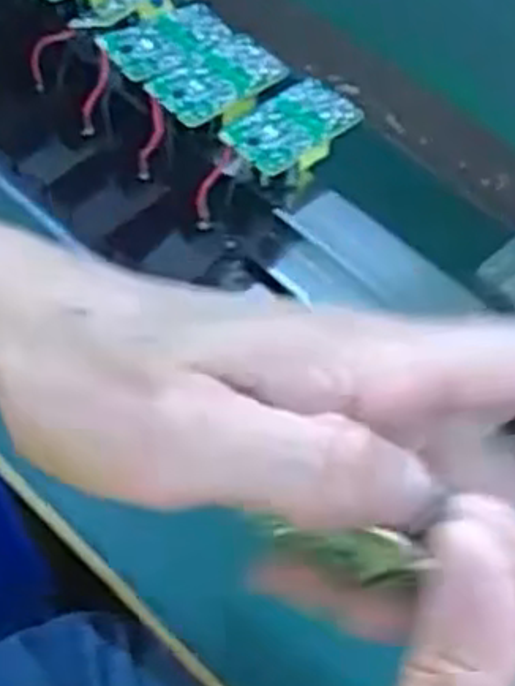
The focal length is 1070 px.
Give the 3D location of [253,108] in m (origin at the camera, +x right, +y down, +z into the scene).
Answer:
(-0.002, -0.114, 0.526)

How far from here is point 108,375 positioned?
229 mm

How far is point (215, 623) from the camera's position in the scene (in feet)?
1.620

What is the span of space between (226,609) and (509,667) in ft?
1.014

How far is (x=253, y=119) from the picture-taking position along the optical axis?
0.518 metres

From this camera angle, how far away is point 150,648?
56.1cm

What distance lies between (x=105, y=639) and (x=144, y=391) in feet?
1.254

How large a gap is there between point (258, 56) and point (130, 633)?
30.8 centimetres

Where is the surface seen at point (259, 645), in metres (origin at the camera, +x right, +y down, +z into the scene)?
(0.001, 0.138, 0.483)

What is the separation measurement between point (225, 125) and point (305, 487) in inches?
13.01

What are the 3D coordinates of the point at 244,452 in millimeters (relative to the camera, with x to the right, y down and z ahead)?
(-3, 22, 214)

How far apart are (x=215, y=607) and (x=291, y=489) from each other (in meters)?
0.295

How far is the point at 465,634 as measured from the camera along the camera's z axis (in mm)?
196

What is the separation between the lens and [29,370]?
9.57 inches

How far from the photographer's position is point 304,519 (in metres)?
0.217

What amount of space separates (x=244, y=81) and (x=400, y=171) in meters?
0.130

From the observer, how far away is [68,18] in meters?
0.578

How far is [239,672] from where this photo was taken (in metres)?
0.489
